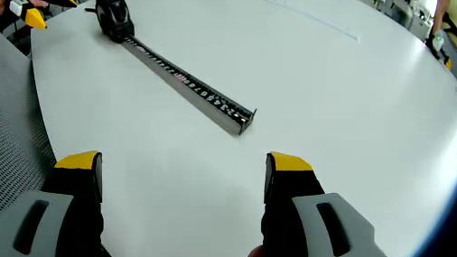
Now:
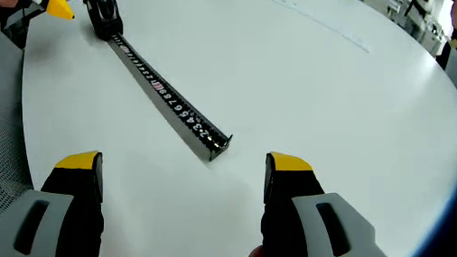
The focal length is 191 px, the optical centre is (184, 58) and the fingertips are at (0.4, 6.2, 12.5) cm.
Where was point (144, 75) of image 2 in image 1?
[166, 70]
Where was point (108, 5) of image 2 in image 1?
[121, 9]
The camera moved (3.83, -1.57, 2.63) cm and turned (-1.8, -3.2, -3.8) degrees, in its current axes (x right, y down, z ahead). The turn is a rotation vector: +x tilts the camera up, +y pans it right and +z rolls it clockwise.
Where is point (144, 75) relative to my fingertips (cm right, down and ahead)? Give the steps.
Match in image 1: (166, 70)
Lens distortion: small
Without the rotation = (166, 70) rotated by (1.8, 3.2, 3.8) degrees = (176, 63)
Parallax in x = 176 - 144 = 32 px
Pixels from centre = 176 - 184 = -8 px
Depth = (focal length * move right - pixels from centre * move ahead) / parallax = (191 * 3.83 - (-8) * 2.63) / 32 = (731.53 - (-21.04)) / 32 = 752.57 / 32 = 23.5 cm
Right of the camera: about -5.1 cm
Down from the camera: about 2.0 cm
From the fingertips = (right, down, depth) - fingertips = (-5.1, 2.0, 23.5) - (0.4, 6.2, 12.5) = (-5.5, -4.2, 11.0) cm
Would closing now pinch that exact spot? no
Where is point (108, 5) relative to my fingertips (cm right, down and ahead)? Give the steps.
Match in image 1: (121, 9)
Lens distortion: small
Without the rotation = (121, 9) rotated by (1.8, 3.2, 3.8) degrees = (136, 0)
Parallax in x = 136 - 108 = 28 px
Pixels from centre = 136 - 184 = -48 px
Depth = (focal length * move right - pixels from centre * move ahead) / parallax = (191 * 3.83 - (-48) * 2.63) / 28 = (731.53 - (-126.24)) / 28 = 857.77 / 28 = 30.6 cm
Right of the camera: about -13.3 cm
Down from the camera: about -9.3 cm
From the fingertips = (right, down, depth) - fingertips = (-13.3, -9.3, 30.6) - (0.4, 6.2, 12.5) = (-13.7, -15.5, 18.1) cm
Would closing now pinch that exact spot? no
